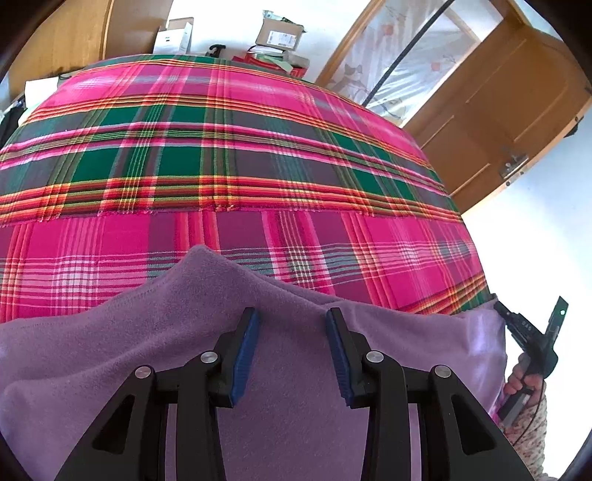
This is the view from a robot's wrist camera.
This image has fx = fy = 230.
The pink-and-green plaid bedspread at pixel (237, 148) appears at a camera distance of 18.7 cm.
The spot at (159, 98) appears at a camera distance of 17.8 cm.
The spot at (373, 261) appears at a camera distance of 19.5 cm.
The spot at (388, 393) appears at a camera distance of 5.9 cm.
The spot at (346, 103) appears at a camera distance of 37.9 cm.
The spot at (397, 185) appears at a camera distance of 29.0 cm.
